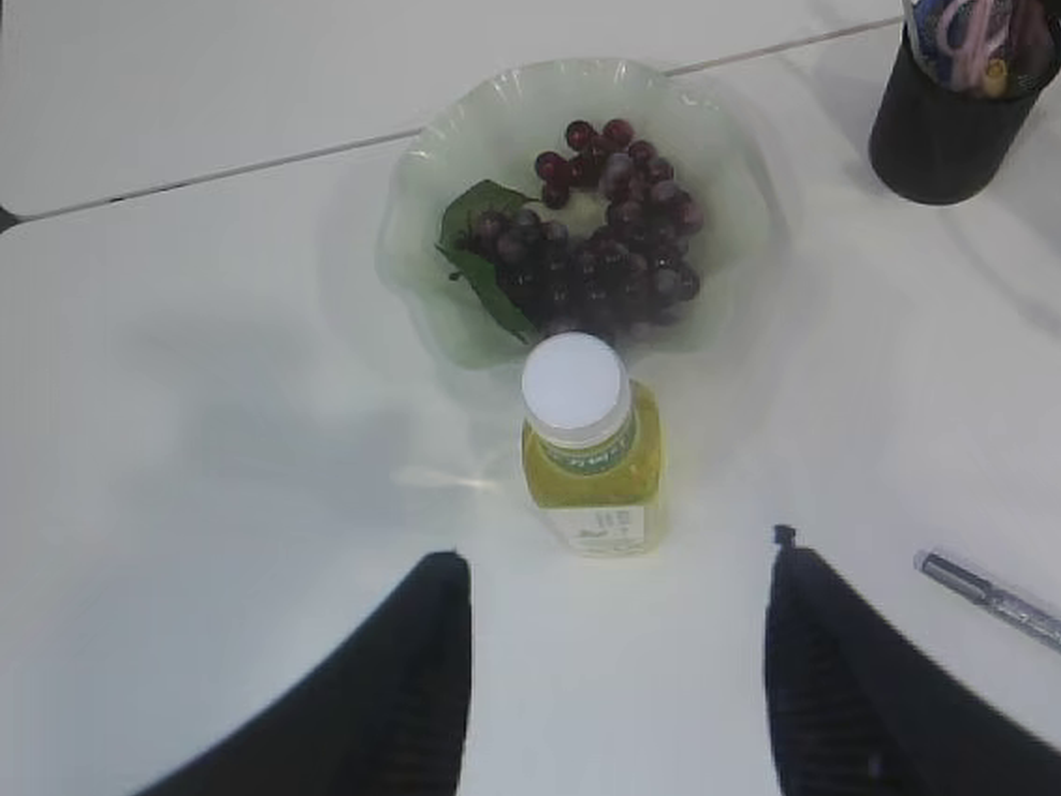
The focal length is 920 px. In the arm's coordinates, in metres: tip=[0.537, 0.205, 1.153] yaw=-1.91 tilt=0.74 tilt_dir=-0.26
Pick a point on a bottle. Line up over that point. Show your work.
Bottle: at (592, 427)
Going straight down, the gripper lands at: (659, 708)
Offset right in the image: about -0.021 m
Offset up in the image: about 0.089 m
Image right, in the arm's axes = (cos(yaw), sin(yaw)) = (cos(-1.91), sin(-1.91)) = (-0.333, -0.943)
Image up, in the arm's axes = (-sin(yaw), cos(yaw)) = (0.943, -0.333)
Move = offset right * image right + offset up * image up = -0.021 * (-0.333, -0.943) + 0.089 * (0.943, -0.333) = (0.091, -0.010) m
Goal = tip + move = (0.537, 0.205) + (0.091, -0.010) = (0.628, 0.195) m
Length of the move = sqrt(0.091^2 + (-0.010)^2) = 0.092 m
Lined up to begin with (within 0.02 m)? 0.092 >= 0.02, so no
